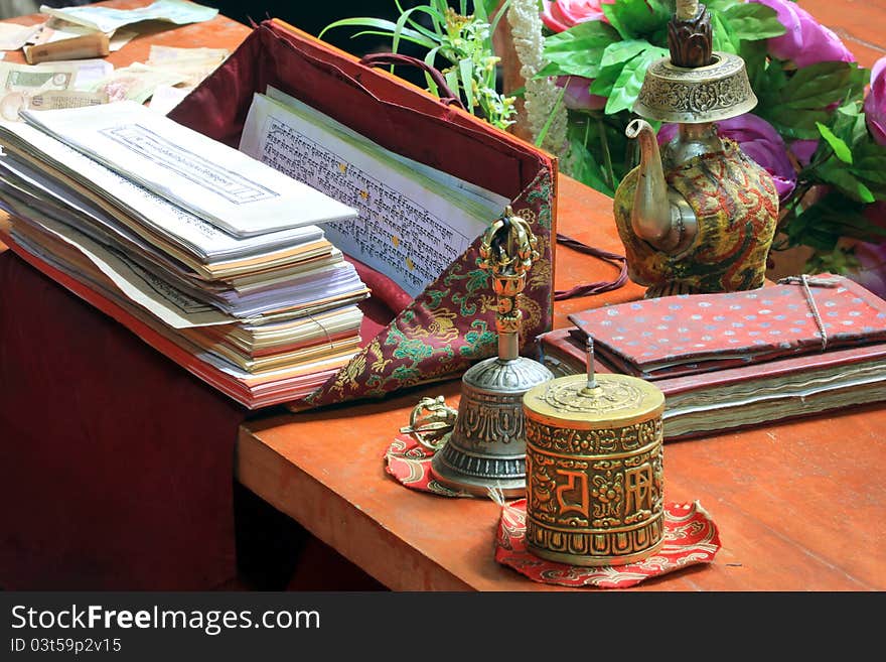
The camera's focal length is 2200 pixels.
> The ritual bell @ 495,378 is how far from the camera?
The ritual bell @ 495,378 appears at a camera distance of 1.37 meters.
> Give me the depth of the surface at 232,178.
The surface at 232,178 is at a depth of 1.59 meters.
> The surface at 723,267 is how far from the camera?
The surface at 723,267 is at a depth of 1.53 meters.
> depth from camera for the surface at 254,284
Measured from the camera, the surface at 254,284 is 1.45 meters away.
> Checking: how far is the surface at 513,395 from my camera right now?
The image puts the surface at 513,395 at a depth of 1.36 meters.
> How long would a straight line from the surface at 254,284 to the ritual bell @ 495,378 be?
Between the surface at 254,284 and the ritual bell @ 495,378, the distance is 0.19 meters.
